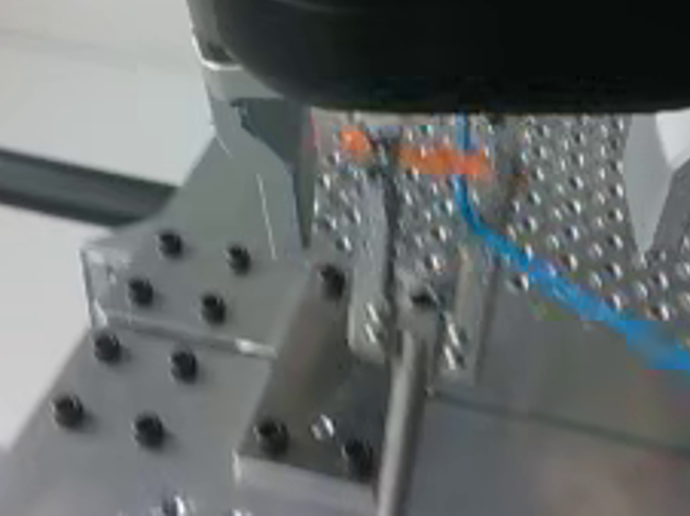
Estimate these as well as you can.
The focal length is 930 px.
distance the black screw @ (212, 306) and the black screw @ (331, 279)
49 millimeters.
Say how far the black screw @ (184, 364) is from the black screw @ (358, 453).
75 millimeters.
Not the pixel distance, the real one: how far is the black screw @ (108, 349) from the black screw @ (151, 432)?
43 millimeters.
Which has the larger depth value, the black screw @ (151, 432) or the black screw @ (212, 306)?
The black screw @ (212, 306).
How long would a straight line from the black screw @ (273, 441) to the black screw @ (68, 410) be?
74 millimeters.
